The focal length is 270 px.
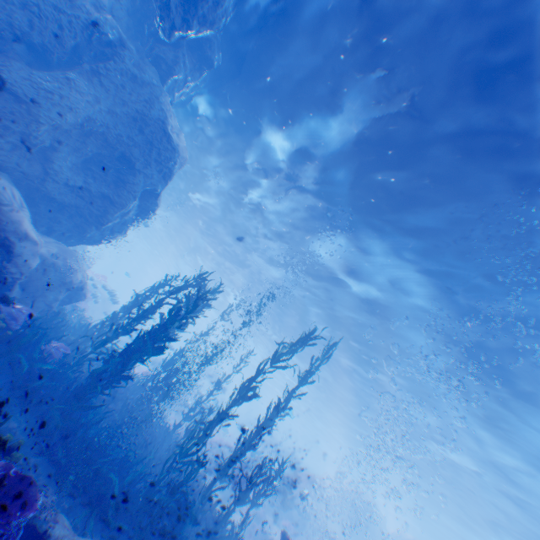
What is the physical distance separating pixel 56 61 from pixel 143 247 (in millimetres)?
51469

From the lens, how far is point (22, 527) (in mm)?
4594

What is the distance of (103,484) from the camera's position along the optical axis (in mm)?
6957

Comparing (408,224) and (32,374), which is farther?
(408,224)

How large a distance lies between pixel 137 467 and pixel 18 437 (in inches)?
148

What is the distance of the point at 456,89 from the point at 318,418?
4199 cm

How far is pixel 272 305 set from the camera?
25391mm

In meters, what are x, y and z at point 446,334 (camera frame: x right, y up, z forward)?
(8.13, -2.97, 12.42)

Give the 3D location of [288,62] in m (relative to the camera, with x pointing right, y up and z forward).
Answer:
(0.66, 7.57, 9.87)

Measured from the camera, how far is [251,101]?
12180 mm

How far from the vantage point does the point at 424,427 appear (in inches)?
752

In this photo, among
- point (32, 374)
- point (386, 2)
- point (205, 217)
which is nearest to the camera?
point (386, 2)

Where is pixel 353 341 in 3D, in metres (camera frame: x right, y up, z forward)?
(5.83, -4.96, 18.77)

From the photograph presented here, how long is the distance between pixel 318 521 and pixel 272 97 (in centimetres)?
3475

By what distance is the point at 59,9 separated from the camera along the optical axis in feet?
28.0

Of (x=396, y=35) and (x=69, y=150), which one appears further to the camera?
(x=69, y=150)

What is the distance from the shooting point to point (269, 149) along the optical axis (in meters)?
13.2

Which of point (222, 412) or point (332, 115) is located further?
point (332, 115)

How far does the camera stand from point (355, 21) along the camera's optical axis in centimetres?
770

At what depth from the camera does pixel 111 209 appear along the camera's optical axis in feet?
38.2

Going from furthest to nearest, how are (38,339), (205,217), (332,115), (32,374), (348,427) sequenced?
(348,427)
(205,217)
(332,115)
(38,339)
(32,374)

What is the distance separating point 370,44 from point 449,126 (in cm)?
326

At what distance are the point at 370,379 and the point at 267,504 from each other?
15.2 metres
